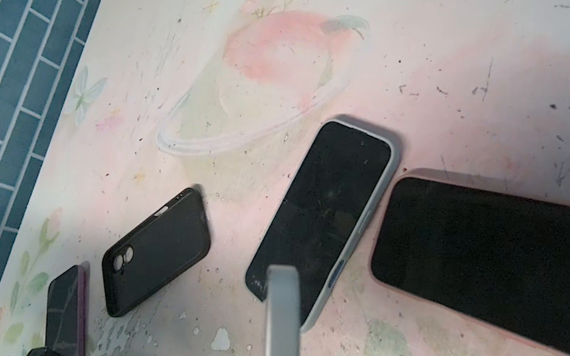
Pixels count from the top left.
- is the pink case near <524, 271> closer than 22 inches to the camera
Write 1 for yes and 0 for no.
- 1
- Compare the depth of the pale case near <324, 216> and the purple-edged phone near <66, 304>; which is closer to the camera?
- the pale case
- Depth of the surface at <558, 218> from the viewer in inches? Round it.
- ~9 inches
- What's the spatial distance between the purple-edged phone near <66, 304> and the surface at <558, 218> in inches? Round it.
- ~20 inches
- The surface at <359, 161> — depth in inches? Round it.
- ~12 inches
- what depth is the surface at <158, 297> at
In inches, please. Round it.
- ~16 inches
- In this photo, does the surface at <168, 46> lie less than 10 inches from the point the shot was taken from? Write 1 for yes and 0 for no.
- 0
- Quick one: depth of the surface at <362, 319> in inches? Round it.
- ~11 inches
